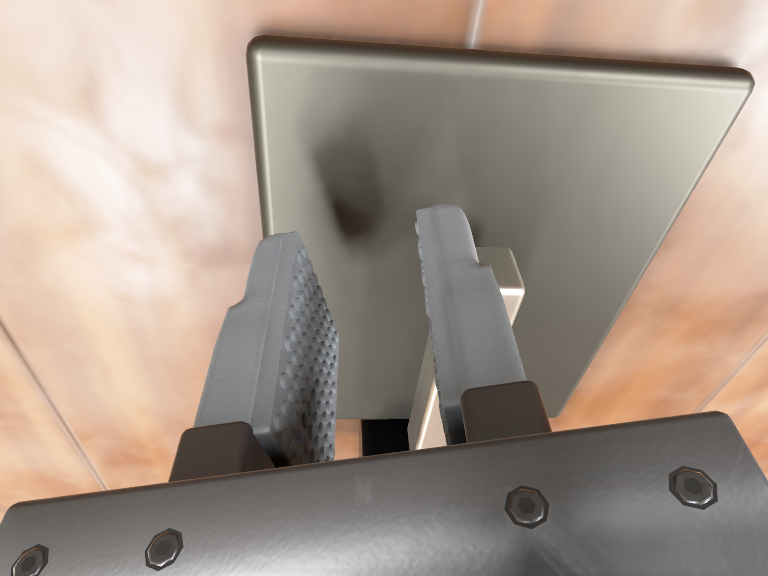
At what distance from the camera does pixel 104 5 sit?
4.37 inches

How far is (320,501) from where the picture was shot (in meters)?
0.064

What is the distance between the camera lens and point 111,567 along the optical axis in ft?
0.208

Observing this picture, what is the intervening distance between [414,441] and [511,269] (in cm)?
8.3

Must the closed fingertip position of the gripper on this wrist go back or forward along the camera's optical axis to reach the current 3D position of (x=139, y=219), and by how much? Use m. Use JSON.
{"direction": "forward", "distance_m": 0.019}

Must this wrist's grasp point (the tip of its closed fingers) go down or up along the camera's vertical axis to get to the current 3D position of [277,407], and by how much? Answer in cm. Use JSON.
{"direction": "down", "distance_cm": 2.2}

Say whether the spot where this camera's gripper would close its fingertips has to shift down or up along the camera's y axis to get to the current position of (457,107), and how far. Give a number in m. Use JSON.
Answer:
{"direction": "up", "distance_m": 0.040}

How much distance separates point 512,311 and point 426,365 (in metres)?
0.042

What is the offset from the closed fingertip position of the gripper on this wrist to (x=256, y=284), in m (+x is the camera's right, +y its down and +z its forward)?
(-0.023, 0.001, -0.024)

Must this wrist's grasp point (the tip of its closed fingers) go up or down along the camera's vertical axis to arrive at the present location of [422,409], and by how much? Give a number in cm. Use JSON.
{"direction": "down", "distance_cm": 4.2}

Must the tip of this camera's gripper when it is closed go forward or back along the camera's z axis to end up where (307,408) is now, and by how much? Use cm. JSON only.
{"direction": "back", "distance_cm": 2.8}

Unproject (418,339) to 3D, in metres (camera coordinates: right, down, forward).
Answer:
(0.012, 0.018, 0.183)

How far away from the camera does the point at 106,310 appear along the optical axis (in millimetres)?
175

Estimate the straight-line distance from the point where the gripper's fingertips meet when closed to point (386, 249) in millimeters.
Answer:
24

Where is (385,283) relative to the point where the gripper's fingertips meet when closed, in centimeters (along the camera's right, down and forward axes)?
(0.3, 0.1, 3.1)

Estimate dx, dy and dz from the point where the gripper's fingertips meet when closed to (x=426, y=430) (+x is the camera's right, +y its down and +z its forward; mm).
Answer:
(17, 50, 46)

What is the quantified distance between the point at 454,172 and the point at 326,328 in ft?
0.169

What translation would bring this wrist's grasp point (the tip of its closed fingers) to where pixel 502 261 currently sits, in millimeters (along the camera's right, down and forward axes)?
(34, -5, 8)

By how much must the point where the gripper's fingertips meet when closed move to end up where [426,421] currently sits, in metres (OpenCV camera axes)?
(0.017, 0.046, 0.043)

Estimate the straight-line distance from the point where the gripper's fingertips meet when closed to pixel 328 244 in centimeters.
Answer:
2.5
